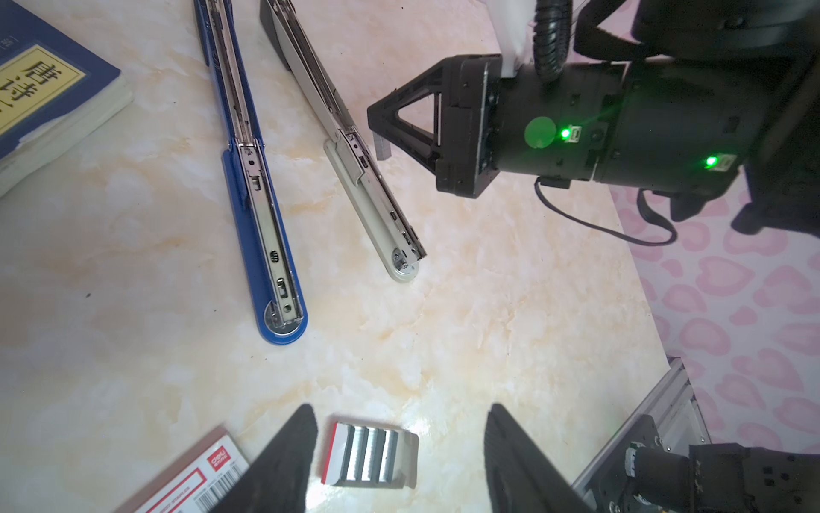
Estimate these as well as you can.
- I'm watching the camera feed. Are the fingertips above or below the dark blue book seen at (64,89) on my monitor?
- below
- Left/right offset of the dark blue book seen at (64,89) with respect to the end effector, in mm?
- 207 mm to the left
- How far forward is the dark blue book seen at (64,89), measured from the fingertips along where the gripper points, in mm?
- 145 mm
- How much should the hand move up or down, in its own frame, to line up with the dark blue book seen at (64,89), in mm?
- 94 mm up
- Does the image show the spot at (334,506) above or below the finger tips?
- below
